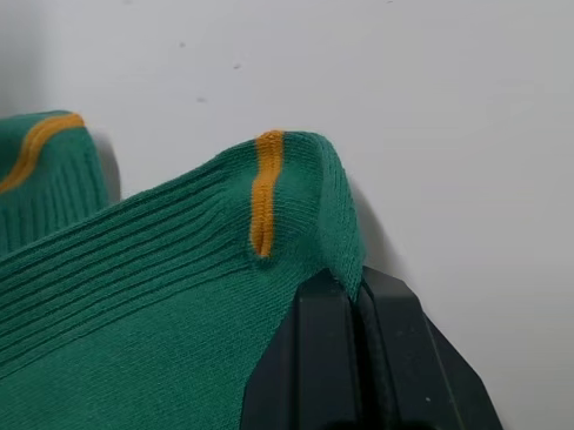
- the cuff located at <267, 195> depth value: 113 mm.
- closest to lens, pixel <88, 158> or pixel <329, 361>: Pixel <329, 361>.
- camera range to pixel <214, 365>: 99 mm.
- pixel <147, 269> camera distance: 115 mm.
